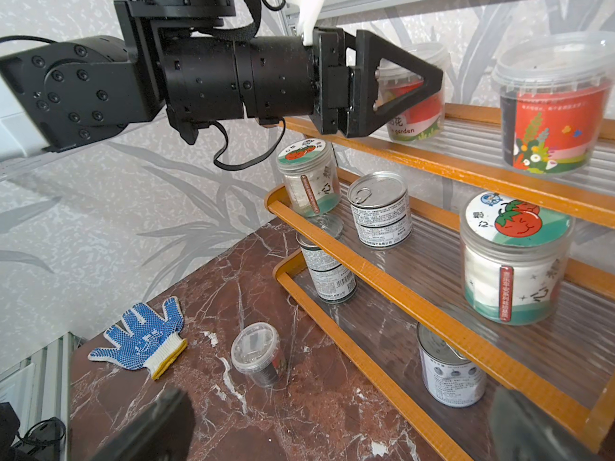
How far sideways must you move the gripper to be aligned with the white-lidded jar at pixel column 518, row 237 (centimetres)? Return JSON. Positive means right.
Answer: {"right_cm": 13.5}
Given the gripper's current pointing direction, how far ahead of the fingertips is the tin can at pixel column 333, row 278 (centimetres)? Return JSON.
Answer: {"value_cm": 34.9}
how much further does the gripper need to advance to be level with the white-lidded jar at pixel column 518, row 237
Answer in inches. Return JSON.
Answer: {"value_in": 6.0}
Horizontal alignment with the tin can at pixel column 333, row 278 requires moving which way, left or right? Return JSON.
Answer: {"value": "left"}
